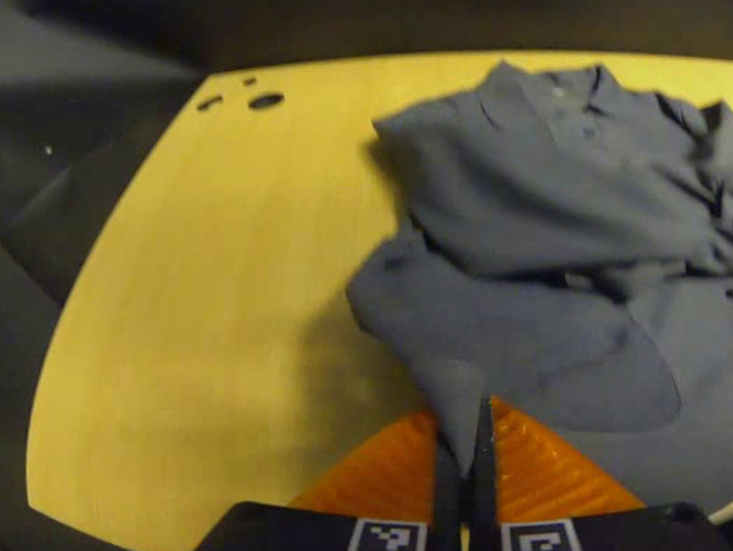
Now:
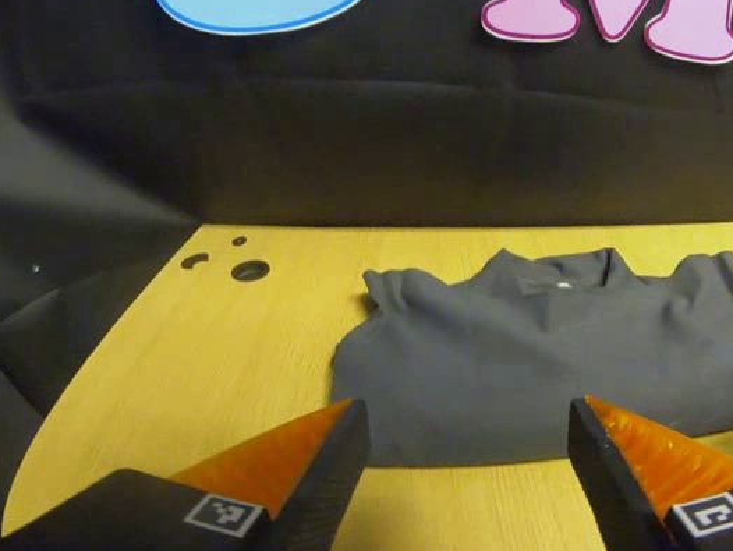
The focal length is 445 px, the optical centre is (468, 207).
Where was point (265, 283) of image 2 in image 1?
[280, 112]
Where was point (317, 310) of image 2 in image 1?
[339, 124]
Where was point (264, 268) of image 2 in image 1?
[278, 97]
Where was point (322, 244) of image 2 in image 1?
[329, 74]
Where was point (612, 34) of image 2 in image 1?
out of view
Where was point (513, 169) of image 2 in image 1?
[507, 1]
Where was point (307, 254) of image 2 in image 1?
[316, 84]
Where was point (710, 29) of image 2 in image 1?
out of view
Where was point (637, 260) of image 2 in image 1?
[622, 83]
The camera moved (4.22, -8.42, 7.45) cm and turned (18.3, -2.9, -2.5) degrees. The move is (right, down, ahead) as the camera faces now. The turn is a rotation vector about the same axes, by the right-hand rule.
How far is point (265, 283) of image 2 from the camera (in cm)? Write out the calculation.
Same point in image 1: (280, 112)
Lens distortion: too large to triangulate
Estimated depth ≈ 52.5 cm
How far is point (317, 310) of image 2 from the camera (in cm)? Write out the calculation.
Same point in image 1: (339, 124)
Lens distortion: too large to triangulate
Estimated depth ≈ 48.3 cm
